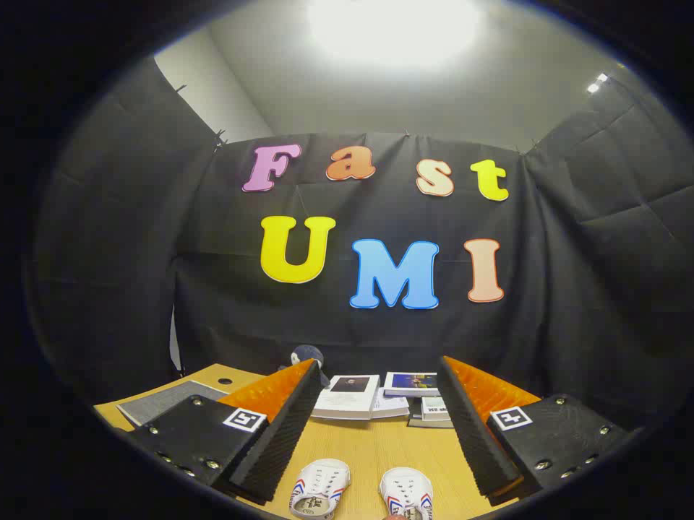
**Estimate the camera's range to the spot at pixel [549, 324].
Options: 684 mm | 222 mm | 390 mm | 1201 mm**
684 mm

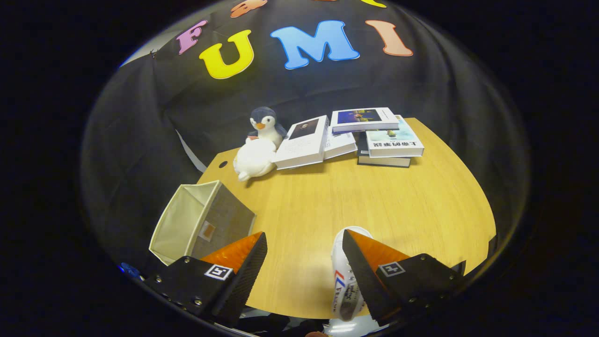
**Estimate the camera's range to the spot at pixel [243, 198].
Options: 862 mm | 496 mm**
496 mm

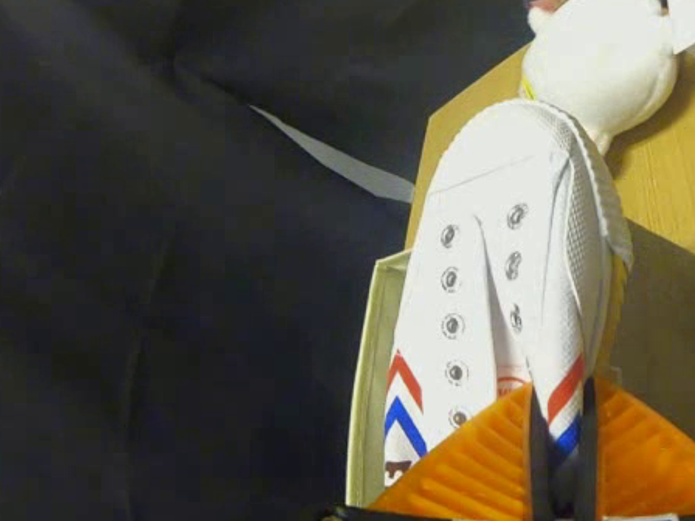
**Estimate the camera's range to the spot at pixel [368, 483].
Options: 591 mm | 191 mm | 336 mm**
336 mm

